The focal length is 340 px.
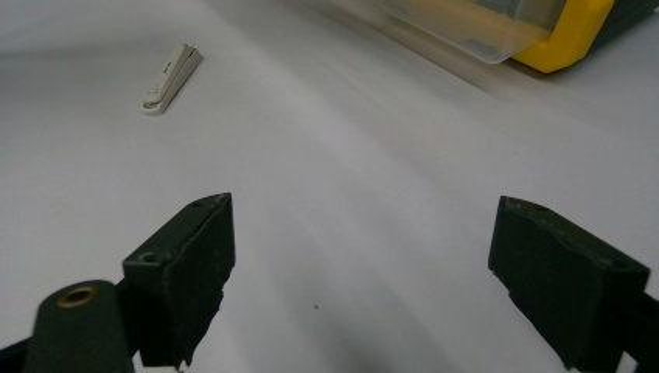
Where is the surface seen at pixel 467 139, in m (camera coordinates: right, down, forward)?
(0.078, -0.027, 0.191)

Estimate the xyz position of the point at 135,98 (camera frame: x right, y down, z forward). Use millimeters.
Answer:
(-144, -65, 250)

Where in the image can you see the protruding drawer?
(467,30)

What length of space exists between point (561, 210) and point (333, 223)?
107mm

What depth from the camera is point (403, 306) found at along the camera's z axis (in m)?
0.14

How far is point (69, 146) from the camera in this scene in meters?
0.22

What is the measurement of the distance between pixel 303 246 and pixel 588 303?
0.372 ft

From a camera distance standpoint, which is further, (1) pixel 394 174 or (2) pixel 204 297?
(1) pixel 394 174

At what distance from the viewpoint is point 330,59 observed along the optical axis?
0.26 metres

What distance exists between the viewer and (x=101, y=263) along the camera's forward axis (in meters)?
0.16

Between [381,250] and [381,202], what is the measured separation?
0.088ft

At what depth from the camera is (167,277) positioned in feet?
0.20

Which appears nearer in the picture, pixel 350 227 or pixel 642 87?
pixel 350 227

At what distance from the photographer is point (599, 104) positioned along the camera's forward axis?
7.87 inches

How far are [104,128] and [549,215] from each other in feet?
0.85

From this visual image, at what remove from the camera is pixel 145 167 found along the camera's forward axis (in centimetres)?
20.3

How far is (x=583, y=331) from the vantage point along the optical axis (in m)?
0.06
